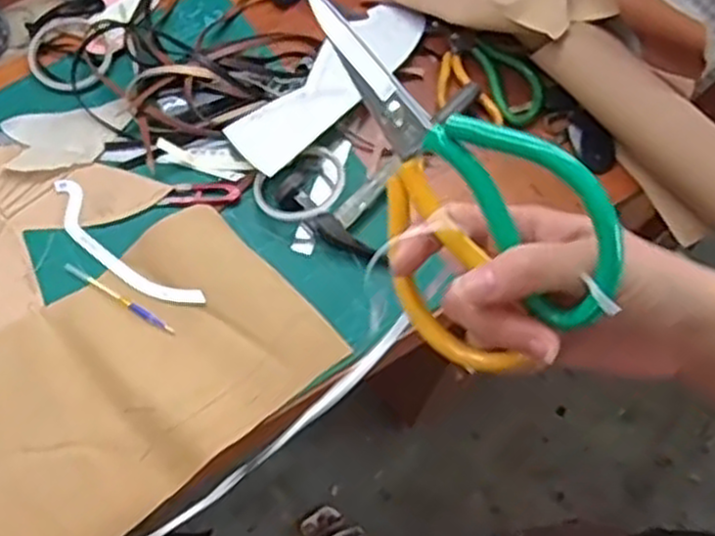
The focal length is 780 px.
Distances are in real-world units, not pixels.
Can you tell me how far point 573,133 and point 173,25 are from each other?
43.3 centimetres

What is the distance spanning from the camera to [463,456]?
137.4cm

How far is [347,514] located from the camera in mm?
1342

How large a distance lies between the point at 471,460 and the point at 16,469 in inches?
35.56

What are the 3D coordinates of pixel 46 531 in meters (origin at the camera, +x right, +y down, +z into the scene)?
(-0.257, 0.218, 0.613)

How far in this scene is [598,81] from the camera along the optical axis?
2.566 feet

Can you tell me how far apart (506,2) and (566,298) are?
0.518m

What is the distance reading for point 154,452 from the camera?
25.42 inches

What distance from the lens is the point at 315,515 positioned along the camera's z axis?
4.312 feet

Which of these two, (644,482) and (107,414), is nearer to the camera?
(107,414)

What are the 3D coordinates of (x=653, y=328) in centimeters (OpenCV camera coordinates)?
(12.4, 2.6, 34.3)

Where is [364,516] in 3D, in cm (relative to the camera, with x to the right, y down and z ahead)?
(1.0, 43.8, 135.8)

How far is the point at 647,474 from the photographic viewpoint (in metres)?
1.364

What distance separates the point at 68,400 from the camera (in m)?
0.657

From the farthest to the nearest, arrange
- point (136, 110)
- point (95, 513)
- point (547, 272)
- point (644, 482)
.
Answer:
1. point (644, 482)
2. point (136, 110)
3. point (95, 513)
4. point (547, 272)

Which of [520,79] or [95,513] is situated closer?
[95,513]

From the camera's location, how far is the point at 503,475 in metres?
1.374

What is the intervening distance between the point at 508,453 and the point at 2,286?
94.4 cm

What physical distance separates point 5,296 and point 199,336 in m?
0.186

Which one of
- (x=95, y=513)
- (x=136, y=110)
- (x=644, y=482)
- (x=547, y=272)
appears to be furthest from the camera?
(x=644, y=482)

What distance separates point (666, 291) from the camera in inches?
13.33

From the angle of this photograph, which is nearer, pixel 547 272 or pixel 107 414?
pixel 547 272

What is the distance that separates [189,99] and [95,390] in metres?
0.302
